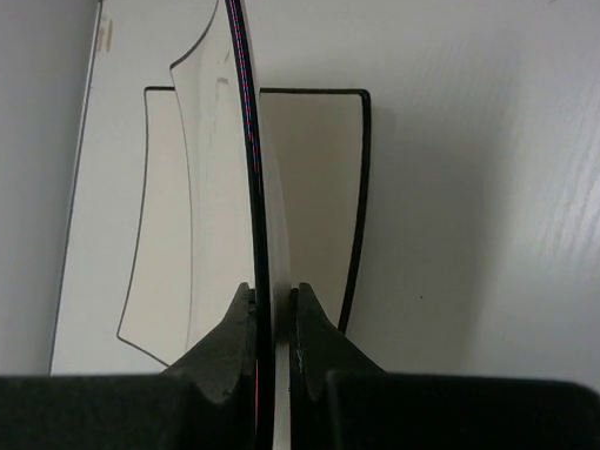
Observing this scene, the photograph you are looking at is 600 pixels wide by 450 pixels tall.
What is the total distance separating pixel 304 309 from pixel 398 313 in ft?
0.453

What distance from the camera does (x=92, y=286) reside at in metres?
0.467

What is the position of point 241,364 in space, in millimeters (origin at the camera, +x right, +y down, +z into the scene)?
(-11, 25, 83)

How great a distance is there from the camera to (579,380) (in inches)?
7.52

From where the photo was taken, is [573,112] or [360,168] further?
[360,168]

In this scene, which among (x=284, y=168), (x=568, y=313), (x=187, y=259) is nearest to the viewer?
(x=568, y=313)

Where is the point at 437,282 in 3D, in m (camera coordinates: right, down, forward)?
(0.067, 0.028, 0.230)

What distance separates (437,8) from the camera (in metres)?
0.232

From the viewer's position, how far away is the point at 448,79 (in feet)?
0.748

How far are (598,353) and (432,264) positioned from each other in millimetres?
76

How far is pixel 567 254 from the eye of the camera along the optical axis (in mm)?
194

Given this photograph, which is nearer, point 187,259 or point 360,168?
point 360,168

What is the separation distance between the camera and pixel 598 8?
0.189m

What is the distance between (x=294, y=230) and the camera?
283 mm

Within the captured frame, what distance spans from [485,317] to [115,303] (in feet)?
1.126

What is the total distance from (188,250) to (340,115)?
0.538 feet

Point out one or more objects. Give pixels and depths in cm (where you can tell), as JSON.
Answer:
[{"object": "square plates", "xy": [164, 213], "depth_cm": 37.9}, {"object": "pale square dark-rimmed plate", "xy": [207, 161]}]

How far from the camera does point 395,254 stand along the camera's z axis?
0.245 metres
